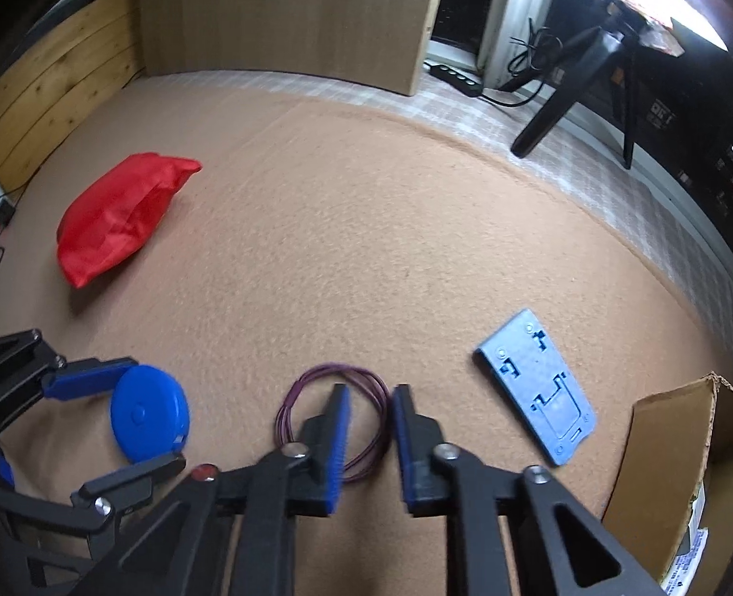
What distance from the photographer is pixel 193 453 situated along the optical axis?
0.11 metres

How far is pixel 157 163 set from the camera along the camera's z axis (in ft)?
0.43

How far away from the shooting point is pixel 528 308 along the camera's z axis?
143 millimetres

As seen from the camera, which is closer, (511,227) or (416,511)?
(416,511)

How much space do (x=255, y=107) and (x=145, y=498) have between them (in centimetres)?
30.1

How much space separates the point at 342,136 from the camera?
198mm

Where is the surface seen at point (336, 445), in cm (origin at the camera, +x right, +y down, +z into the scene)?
(-0.9, 4.4, 8.1)

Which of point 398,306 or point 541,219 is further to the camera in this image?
point 541,219

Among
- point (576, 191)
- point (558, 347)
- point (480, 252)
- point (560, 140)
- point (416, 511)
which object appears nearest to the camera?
point (416, 511)

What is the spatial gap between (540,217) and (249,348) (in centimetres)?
19.4

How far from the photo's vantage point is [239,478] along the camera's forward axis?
0.06 metres

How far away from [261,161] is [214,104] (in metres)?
0.15

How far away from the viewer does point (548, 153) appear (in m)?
0.21

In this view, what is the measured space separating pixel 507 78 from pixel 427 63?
0.317ft

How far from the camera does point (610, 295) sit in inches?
5.81

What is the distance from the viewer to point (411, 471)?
0.07 metres

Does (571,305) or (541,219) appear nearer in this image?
(571,305)

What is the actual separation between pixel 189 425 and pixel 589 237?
0.27 metres

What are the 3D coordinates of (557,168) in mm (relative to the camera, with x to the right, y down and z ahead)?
(166, -117, 203)

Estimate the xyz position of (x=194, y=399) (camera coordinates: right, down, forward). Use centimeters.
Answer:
(-8.4, 4.8, 12.1)

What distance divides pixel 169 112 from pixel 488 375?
40.4 cm

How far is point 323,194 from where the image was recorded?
6.77 inches

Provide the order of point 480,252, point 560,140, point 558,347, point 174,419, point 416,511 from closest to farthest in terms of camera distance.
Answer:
point 416,511 < point 174,419 < point 558,347 < point 480,252 < point 560,140
